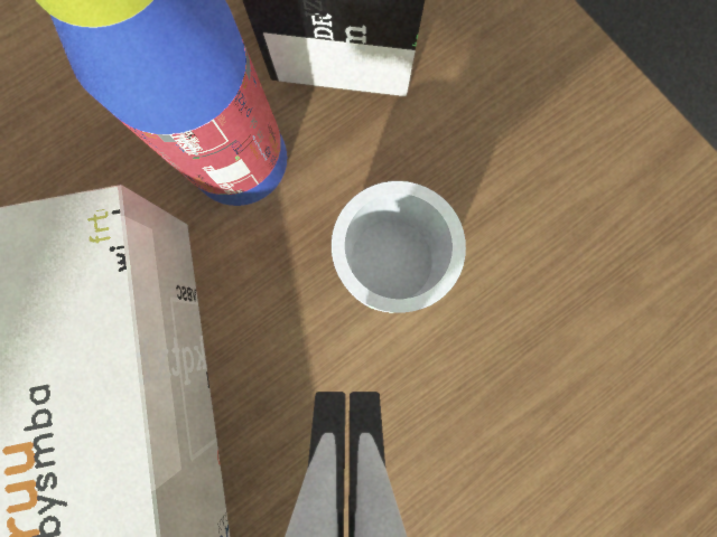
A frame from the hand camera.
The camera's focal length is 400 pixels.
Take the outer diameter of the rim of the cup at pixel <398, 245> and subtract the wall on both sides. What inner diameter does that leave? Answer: About 3.8 cm
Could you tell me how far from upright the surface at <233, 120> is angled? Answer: About 0°
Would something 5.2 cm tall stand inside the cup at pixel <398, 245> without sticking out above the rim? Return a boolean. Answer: False
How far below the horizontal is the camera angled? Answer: About 81°
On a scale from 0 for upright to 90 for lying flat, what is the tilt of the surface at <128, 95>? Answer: About 22°
